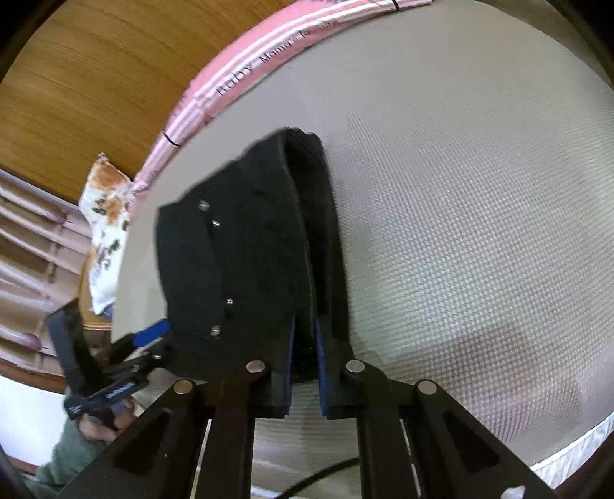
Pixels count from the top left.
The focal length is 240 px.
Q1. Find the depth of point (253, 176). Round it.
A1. around 18 cm

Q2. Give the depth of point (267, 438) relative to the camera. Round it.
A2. around 16 cm

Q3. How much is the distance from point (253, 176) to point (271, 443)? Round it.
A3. around 22 cm

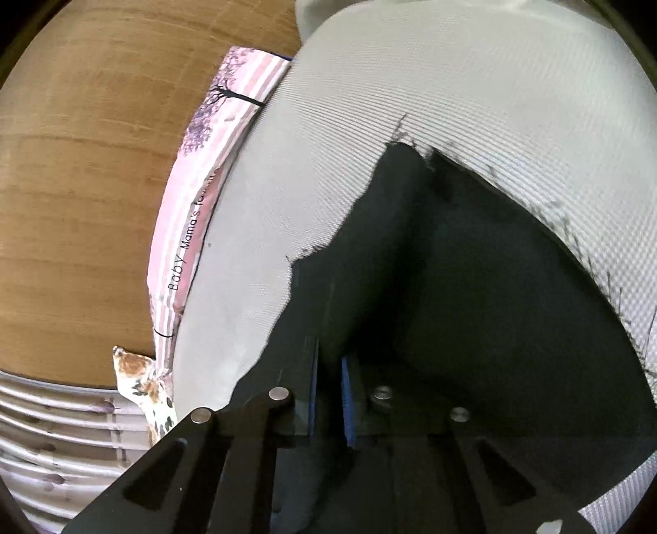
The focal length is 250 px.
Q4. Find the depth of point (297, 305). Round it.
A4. around 16 cm

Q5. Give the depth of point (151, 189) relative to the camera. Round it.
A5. around 48 cm

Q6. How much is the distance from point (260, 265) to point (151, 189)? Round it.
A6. around 47 cm

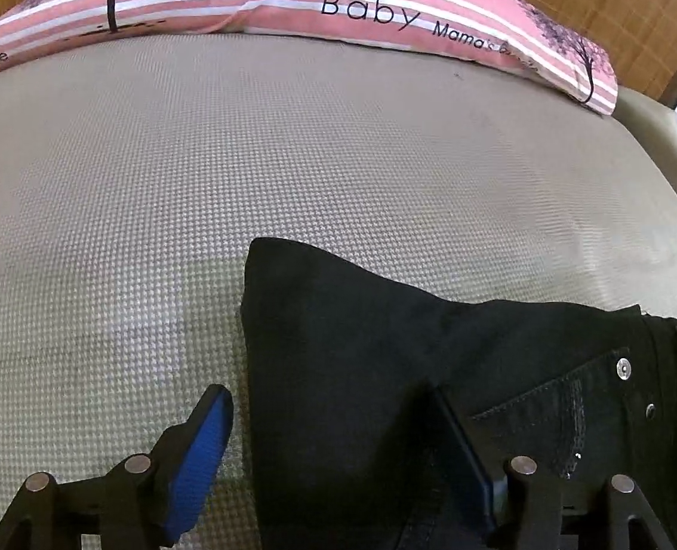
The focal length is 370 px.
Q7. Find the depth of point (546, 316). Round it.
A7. around 17 cm

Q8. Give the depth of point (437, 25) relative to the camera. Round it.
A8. around 30 cm

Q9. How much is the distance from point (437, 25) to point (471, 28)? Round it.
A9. around 4 cm

